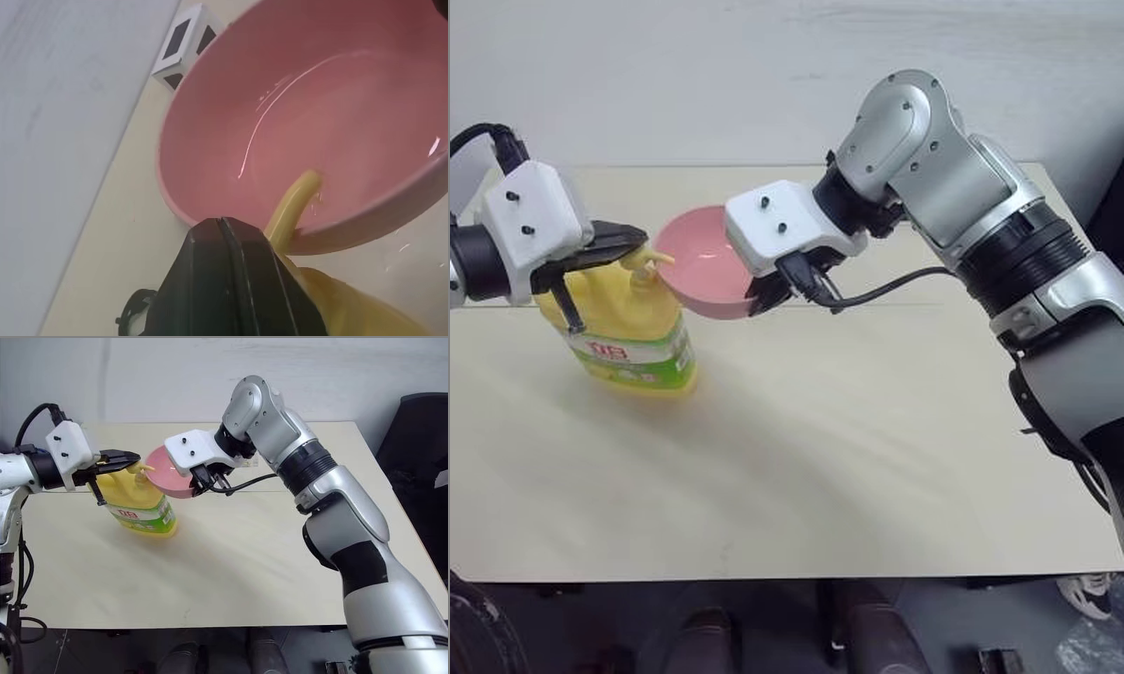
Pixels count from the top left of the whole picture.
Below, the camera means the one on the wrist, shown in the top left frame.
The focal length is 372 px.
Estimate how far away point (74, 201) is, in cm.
61.8
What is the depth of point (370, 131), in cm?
16.2
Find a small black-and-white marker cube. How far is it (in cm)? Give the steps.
Location: (188, 42)
Endpoints: (155, 78), (208, 11)
Size in pixels = √((208 − 155)² + (78 − 11)²) = 85 px
True size ≈ 11.8 cm
Distance from the camera = focal length × true size / size in pixels = 372 × 11.8 / 85 = 51.6 cm
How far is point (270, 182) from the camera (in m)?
0.186
